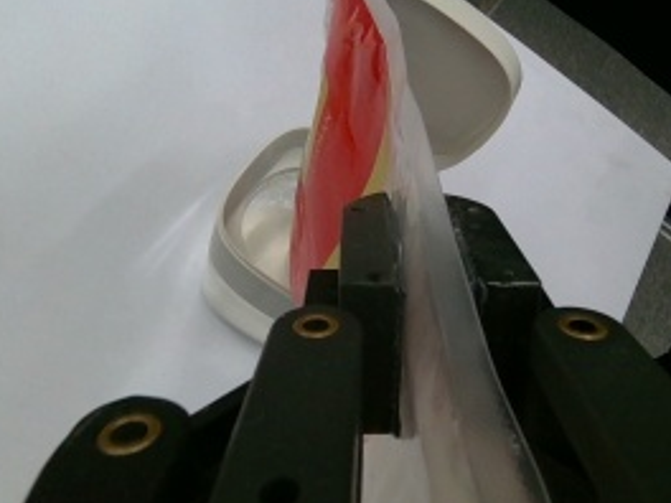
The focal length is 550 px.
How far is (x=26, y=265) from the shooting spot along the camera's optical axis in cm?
29.1

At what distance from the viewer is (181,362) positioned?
29.5cm

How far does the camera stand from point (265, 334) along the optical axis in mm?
302

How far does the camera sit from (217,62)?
1.173ft

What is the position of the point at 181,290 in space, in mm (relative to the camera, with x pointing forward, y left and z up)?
(306, 84, -21)

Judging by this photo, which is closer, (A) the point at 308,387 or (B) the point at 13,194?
(A) the point at 308,387

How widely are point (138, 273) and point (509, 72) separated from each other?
0.216 m

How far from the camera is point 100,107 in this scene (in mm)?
328

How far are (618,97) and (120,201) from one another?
4.268 ft

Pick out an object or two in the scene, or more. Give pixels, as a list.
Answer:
- small white container (257, 234)
- pouch (357, 95)

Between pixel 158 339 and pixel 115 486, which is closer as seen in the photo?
pixel 115 486

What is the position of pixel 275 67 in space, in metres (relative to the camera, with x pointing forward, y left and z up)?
(0.368, 0.040, 0.124)

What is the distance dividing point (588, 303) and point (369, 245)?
32.6cm

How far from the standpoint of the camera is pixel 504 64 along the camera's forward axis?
185 mm

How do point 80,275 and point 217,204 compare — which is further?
point 217,204

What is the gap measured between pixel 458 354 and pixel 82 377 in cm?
25.3

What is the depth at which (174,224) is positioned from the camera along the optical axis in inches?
12.47

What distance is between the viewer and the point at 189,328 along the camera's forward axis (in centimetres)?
30.1
